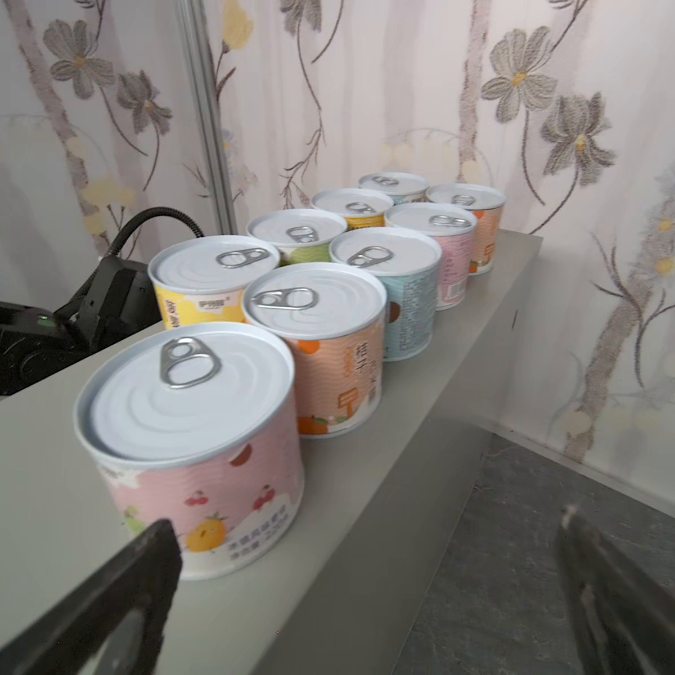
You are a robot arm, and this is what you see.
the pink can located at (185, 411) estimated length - 3.8 in
